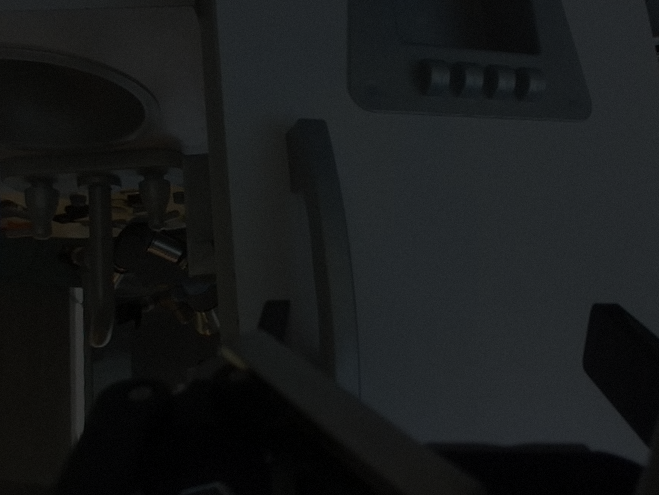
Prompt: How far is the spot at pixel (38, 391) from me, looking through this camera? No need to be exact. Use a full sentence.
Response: From the viewpoint of this photo, the spot at pixel (38, 391) is 2.99 m away.

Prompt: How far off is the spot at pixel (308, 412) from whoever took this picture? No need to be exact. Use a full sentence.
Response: Measured from the camera, the spot at pixel (308, 412) is 0.09 m away.

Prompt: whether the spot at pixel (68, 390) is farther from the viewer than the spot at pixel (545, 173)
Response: yes

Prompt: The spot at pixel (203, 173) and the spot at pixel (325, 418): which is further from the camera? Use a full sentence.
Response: In terms of distance to the camera, between the spot at pixel (203, 173) and the spot at pixel (325, 418) the larger belongs to the spot at pixel (203, 173).

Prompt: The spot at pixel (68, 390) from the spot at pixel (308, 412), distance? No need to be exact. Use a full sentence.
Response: The spot at pixel (308, 412) lies at a distance from the spot at pixel (68, 390) of about 3.46 m.

